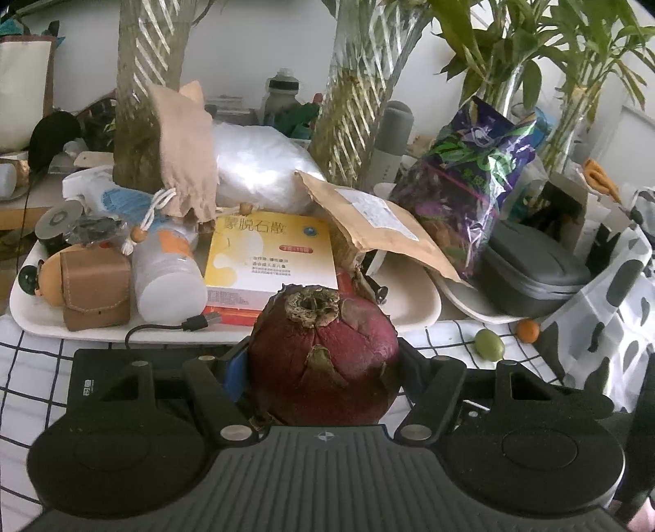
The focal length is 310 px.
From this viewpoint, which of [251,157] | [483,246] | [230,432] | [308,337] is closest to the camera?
[230,432]

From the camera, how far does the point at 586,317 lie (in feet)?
0.89

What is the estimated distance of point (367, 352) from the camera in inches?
4.38

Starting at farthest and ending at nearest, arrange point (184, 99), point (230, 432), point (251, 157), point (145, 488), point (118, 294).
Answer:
point (251, 157) > point (184, 99) > point (118, 294) > point (230, 432) > point (145, 488)

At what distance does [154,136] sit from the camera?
0.26 meters

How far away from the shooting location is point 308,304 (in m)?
0.12

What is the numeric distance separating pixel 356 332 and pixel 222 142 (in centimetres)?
25.6

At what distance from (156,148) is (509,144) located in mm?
388

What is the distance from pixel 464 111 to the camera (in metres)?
0.34

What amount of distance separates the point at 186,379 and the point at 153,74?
0.967ft

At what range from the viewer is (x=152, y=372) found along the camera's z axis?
82 millimetres

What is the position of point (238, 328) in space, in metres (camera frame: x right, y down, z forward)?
(-0.065, 0.042, 0.219)

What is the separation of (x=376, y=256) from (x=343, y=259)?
0.107ft

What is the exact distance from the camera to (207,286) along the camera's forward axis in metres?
0.22

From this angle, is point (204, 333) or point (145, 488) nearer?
point (145, 488)

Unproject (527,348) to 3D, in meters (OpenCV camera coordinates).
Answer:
(0.248, 0.092, 0.306)

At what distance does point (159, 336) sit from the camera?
189mm

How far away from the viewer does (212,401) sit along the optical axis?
7.2 cm

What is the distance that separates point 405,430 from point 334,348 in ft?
0.16

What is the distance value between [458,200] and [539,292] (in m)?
0.14

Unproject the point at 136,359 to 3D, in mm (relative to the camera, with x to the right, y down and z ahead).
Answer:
(-130, 60, 173)

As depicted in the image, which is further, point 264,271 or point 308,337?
point 264,271

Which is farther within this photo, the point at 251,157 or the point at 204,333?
the point at 251,157
